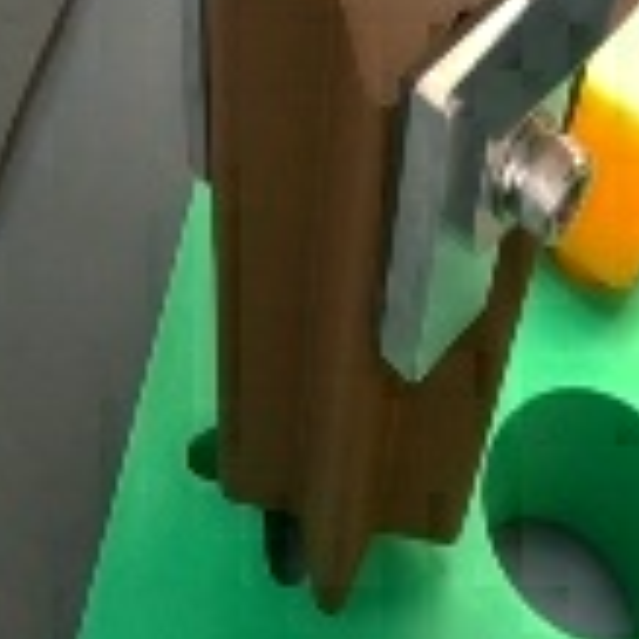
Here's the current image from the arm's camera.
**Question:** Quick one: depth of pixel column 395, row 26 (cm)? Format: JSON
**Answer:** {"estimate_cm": 13.3}

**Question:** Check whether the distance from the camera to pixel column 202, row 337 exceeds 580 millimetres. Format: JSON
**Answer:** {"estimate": false}

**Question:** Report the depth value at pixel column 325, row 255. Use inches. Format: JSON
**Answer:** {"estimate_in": 6.0}

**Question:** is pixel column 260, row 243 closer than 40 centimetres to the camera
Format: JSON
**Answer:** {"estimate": true}

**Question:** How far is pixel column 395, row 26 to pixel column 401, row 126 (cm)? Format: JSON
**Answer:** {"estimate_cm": 1.2}

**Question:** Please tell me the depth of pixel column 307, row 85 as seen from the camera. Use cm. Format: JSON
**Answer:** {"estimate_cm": 14.3}

